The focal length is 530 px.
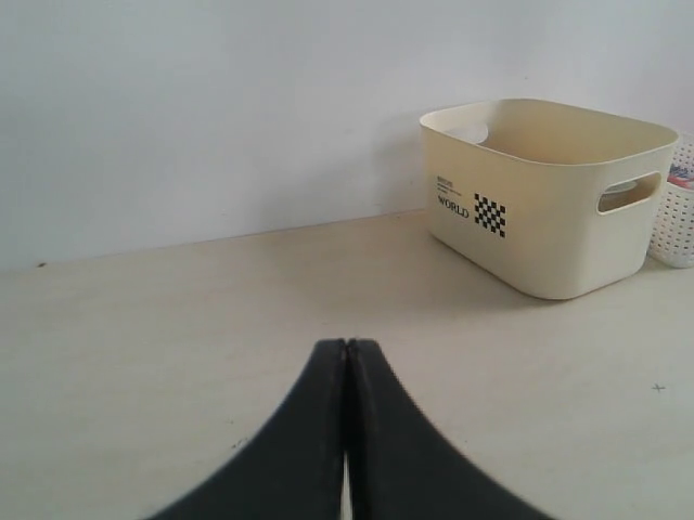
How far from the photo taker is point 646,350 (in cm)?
44.6

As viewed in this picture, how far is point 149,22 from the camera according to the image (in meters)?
0.567

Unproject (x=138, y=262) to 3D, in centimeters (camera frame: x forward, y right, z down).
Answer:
(65.0, -25.0, 3.3)

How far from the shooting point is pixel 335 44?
24.29 inches

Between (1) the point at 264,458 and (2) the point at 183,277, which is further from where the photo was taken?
(2) the point at 183,277

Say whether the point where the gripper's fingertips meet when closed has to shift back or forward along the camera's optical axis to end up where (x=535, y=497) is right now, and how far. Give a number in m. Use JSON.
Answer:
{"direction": "forward", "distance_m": 0.213}

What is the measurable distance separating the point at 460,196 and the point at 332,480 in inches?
20.53

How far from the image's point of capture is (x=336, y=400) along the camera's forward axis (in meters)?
0.089

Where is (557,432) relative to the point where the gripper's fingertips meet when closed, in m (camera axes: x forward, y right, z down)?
(0.256, 0.147, 0.106)

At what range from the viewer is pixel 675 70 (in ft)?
2.382

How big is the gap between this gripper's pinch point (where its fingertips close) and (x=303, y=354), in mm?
361

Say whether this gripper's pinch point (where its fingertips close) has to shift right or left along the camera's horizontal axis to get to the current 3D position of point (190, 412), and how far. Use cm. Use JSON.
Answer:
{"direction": "left", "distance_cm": 12.2}

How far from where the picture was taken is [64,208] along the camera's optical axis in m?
0.639

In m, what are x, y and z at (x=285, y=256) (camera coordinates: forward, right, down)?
(0.639, -0.071, 0.024)

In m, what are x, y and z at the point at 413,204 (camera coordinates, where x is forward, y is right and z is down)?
(0.737, 0.095, -0.044)

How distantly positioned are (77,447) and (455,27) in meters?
0.572

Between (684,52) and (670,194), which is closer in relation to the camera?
(670,194)

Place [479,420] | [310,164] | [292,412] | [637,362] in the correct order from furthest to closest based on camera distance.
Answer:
[310,164]
[637,362]
[479,420]
[292,412]

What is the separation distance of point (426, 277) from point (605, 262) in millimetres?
172

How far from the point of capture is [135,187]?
64.6 cm

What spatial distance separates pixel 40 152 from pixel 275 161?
262mm

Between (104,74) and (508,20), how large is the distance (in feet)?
1.532

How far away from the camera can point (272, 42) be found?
1.973 ft

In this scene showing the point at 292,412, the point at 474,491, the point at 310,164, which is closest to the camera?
the point at 474,491

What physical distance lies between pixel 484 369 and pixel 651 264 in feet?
0.840

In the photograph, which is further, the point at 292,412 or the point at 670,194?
the point at 670,194

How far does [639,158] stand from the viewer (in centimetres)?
45.8
